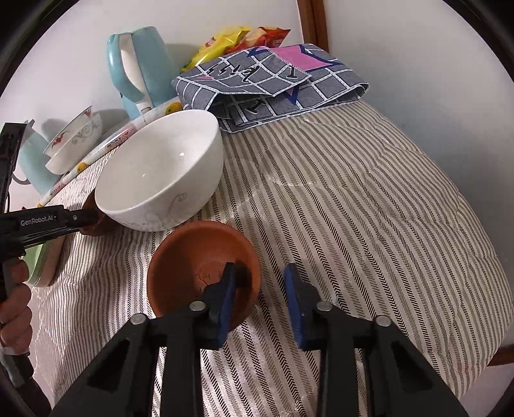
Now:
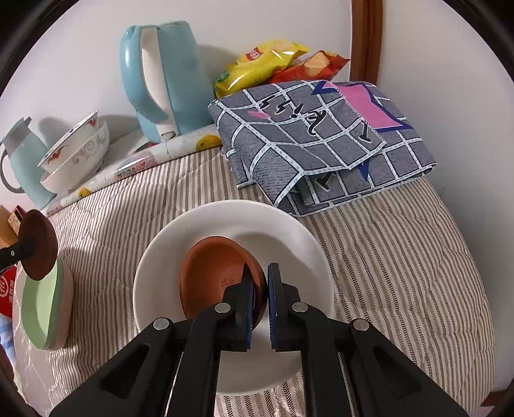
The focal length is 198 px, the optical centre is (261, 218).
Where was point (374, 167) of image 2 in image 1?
[303, 95]
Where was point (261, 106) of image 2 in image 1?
[208, 73]
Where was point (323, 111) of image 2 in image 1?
[257, 66]
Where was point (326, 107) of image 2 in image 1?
[259, 63]
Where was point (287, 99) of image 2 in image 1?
[227, 64]
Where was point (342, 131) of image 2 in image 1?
[272, 75]
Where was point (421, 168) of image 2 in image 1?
[349, 88]
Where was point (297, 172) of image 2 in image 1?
[215, 93]
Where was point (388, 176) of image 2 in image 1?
[317, 99]
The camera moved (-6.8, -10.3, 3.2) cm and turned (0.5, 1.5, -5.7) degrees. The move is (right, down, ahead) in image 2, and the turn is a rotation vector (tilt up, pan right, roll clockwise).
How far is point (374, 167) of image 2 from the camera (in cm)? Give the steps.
Same point in image 1: (303, 95)
Lens distortion: too large to triangulate
Estimated depth ≈ 20.7 cm
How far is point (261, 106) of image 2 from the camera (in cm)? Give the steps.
Same point in image 1: (208, 73)
Lens distortion: too large to triangulate
Estimated depth ≈ 21.6 cm
